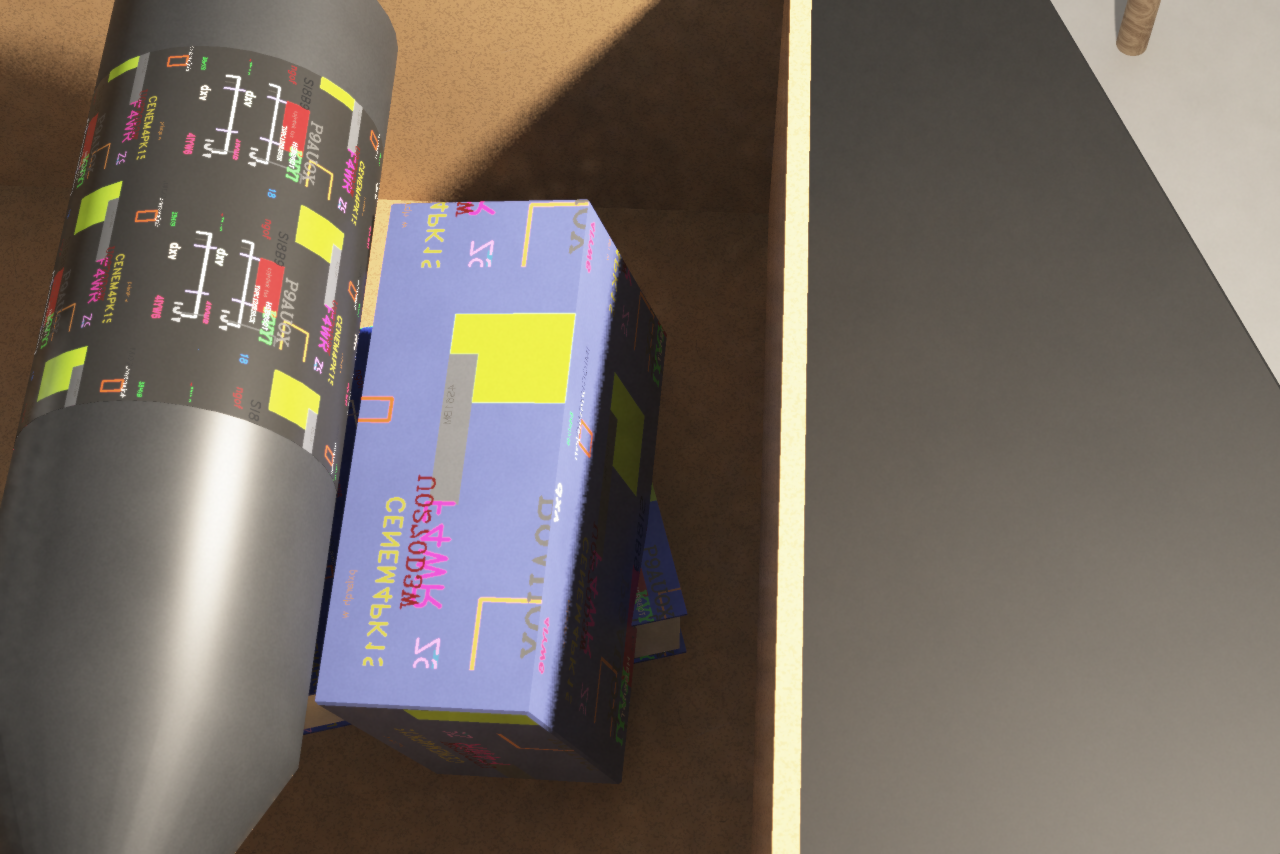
> For this image, determine the depth of the box at pixel (x=498, y=495).
a) 11.2 cm
b) 19.1 cm
c) 32.5 cm
d) 55.2 cm
d)
> For this image, determine the depth of the point at (x=455, y=648).
a) 33.3 cm
b) 53.9 cm
c) 20.5 cm
d) 12.6 cm
b)
> For this image, determine the depth of the point at (x=351, y=421).
a) 66.6 cm
b) 31.2 cm
a)
> For this image, determine the depth of the point at (x=332, y=558).
a) 64.0 cm
b) 123.2 cm
a)
> For this image, determine the depth of the point at (x=275, y=823).
a) 29.9 cm
b) 62.5 cm
b)
> For this image, determine the depth of the point at (x=645, y=75).
a) 68.3 cm
b) 46.1 cm
a)
> What depth would a depth sensor at the camera report for the point at (x=445, y=852)?
a) 18.8 cm
b) 34.2 cm
c) 62.0 cm
c)
